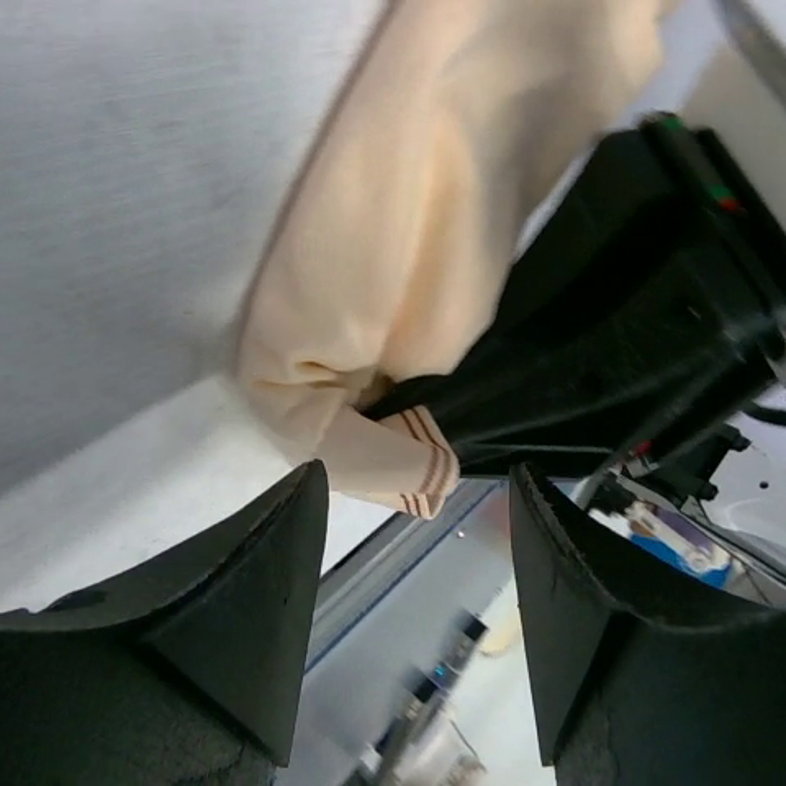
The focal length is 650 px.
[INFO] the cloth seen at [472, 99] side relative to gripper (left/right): right
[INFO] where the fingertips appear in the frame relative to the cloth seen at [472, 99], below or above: below
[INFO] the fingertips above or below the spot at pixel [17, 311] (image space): below
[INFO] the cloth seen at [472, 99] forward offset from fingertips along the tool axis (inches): 2.9
